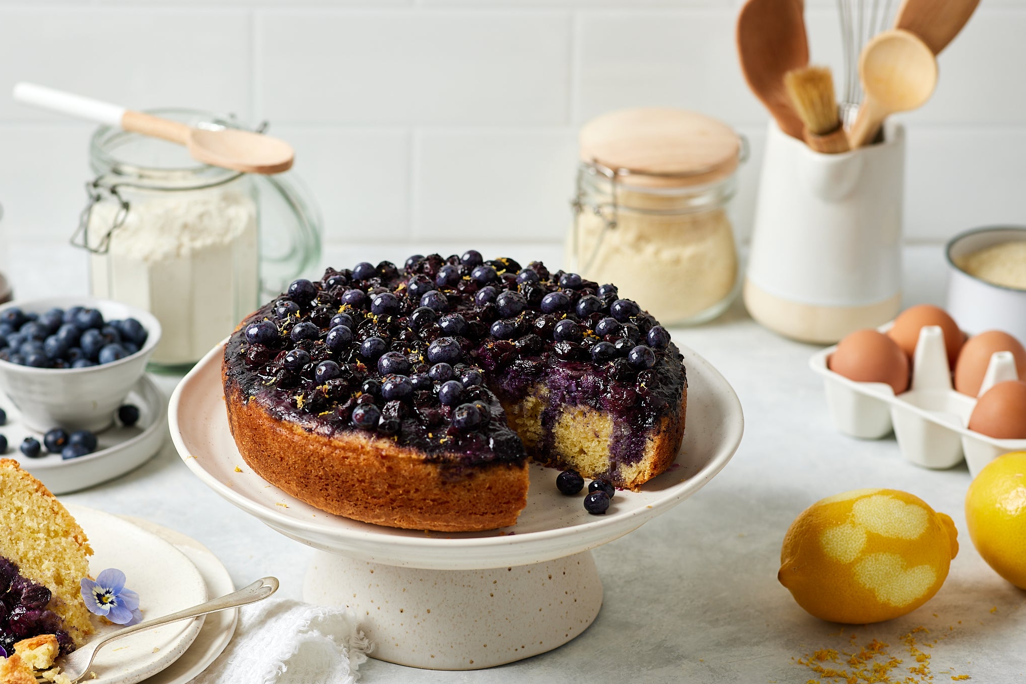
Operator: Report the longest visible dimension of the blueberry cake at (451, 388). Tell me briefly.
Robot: About 22.6 cm, I think.
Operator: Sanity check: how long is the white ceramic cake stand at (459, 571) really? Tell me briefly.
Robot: Roughly 25.6 cm at its longest.
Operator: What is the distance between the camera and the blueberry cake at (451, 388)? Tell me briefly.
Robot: 85.7 cm from the camera.
